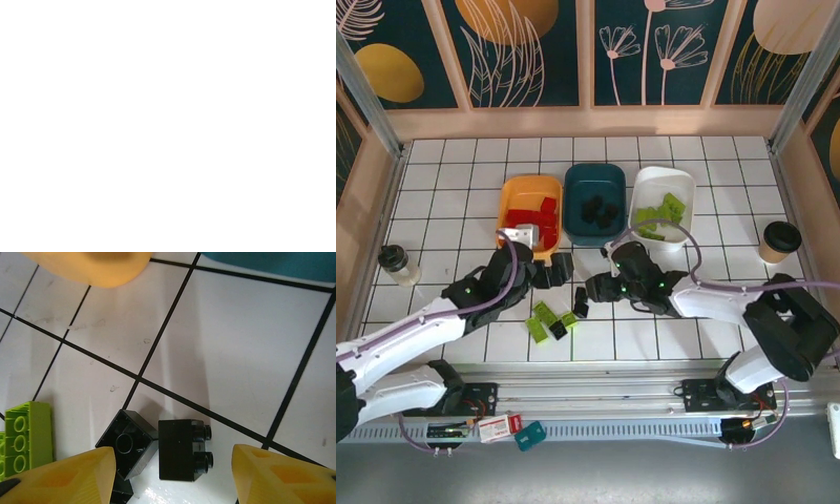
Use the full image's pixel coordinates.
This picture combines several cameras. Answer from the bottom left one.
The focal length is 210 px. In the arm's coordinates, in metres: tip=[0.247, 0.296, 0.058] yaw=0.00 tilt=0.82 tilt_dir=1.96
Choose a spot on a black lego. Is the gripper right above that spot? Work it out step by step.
Black lego: at (181, 450)
Going straight down, the gripper lands at: (183, 454)
Offset right in the picture ≈ -0.001 m
Offset up in the picture ≈ 0.001 m
Picture right, in the arm's axes = (cos(yaw), sin(yaw)) = (cos(0.00), sin(0.00)) = (1.000, 0.000)
Picture up, in the arm's axes = (-sin(yaw), cos(yaw)) = (0.000, 1.000)
Move = offset right * picture right + offset up * picture up = -0.001 * (1.000, 0.000) + 0.001 * (0.000, 1.000) = (-0.001, 0.001) m
New position = tip + move = (0.247, 0.296) + (-0.001, 0.001) = (0.246, 0.297) m
Length of the move = sqrt((-0.001)^2 + 0.001^2) = 0.001 m
Lined up (within 0.02 m)? 0.001 < 0.02, so yes
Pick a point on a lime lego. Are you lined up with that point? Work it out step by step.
Lime lego: at (26, 435)
Going straight down, the gripper lands at: (183, 454)
Offset right in the picture ≈ -0.141 m
Offset up in the picture ≈ 0.011 m
Picture right, in the arm's axes = (cos(yaw), sin(yaw)) = (cos(0.00), sin(0.00)) = (1.000, 0.000)
Picture up, in the arm's axes = (-sin(yaw), cos(yaw)) = (0.000, 1.000)
Move = offset right * picture right + offset up * picture up = -0.141 * (1.000, 0.000) + 0.011 * (0.000, 1.000) = (-0.141, 0.011) m
New position = tip + move = (0.247, 0.296) + (-0.141, 0.011) = (0.106, 0.307) m
Length of the move = sqrt((-0.141)^2 + 0.011^2) = 0.141 m
Lined up (within 0.02 m)? 0.141 >= 0.02, so no
